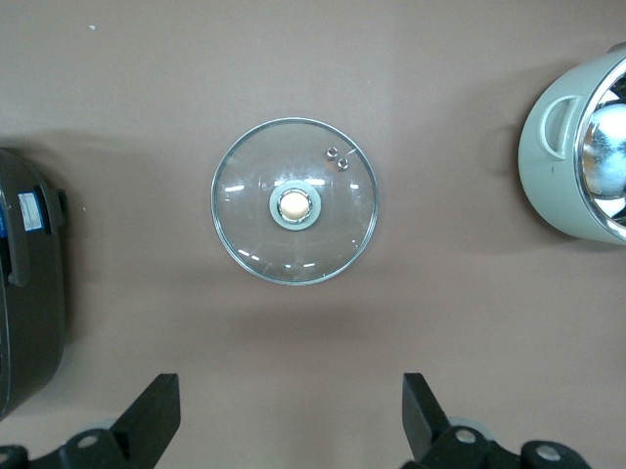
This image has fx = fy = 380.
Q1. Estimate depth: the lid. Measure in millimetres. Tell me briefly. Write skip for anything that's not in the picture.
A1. Somewhere near 538 mm.

